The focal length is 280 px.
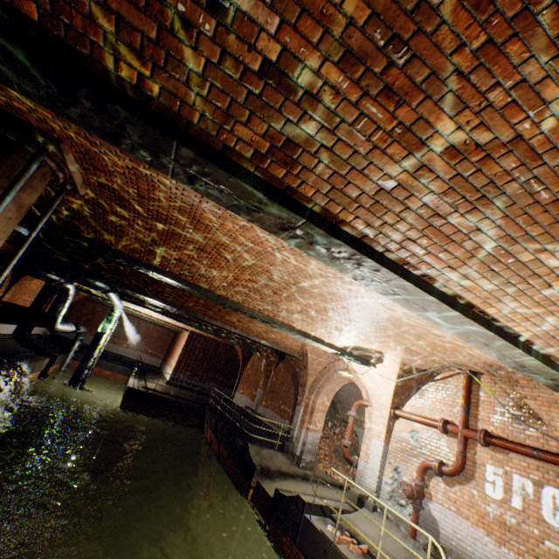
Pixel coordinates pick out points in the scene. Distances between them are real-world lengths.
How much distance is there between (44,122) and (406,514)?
1093cm

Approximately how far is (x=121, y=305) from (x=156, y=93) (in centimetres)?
1873

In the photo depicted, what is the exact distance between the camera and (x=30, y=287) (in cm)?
1554

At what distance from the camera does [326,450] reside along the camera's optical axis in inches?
569

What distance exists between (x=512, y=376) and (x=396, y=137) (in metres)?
6.13

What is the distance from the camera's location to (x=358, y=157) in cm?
215

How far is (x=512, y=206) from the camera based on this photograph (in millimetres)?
2217

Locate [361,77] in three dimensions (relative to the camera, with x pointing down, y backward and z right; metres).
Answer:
(-1.24, -1.71, 0.50)

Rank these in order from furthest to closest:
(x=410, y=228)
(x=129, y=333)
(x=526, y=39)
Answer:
(x=129, y=333) > (x=410, y=228) > (x=526, y=39)

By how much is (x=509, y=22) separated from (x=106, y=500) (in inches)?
795

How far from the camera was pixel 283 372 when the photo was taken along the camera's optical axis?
16391mm

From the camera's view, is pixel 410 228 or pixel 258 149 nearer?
pixel 258 149

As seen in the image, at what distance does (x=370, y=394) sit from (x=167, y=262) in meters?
7.85

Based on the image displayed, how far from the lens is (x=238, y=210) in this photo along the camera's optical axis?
2.84 metres

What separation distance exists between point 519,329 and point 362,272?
2370 millimetres

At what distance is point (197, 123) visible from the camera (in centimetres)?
219

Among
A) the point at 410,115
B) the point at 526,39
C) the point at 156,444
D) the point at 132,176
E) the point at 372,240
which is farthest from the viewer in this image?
the point at 156,444

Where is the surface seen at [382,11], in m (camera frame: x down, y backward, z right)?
(-1.38, -1.44, 0.53)

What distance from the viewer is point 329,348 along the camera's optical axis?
8398 mm

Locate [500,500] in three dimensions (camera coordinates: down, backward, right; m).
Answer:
(4.72, -5.98, 4.74)

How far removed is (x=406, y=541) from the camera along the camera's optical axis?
6895 millimetres

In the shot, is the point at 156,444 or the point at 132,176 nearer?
the point at 132,176

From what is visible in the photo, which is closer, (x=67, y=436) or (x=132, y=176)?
(x=132, y=176)
